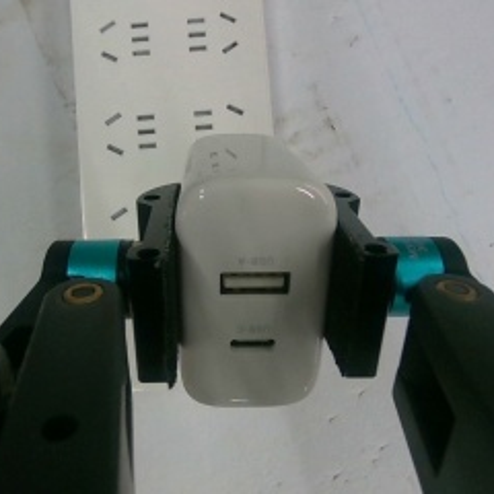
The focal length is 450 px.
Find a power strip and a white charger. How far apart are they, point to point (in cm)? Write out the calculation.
Power strip: at (169, 54), depth: about 19.8 cm
White charger: at (254, 221), depth: about 9.0 cm
Gap in the image plane: about 8.4 cm
Depth gap = 19.8 - 9.0 = 10.8 cm
Straight-line distance = sqrt(gap in the image plane^2 + depth gap^2) = sqrt(8.4^2 + 10.8^2) = 13.7 cm
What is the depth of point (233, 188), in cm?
8.8
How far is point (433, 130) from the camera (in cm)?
22.6
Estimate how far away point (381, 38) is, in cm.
22.8
